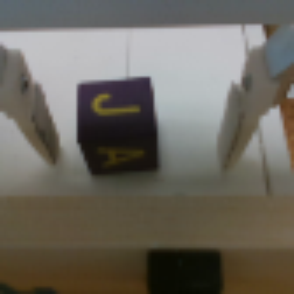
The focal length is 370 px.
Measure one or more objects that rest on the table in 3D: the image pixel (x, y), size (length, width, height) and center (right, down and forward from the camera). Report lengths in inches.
purple letter cube: [117, 127], [1.4, 1.4, 1.4], [-0.5, -0.3, 7.2] in

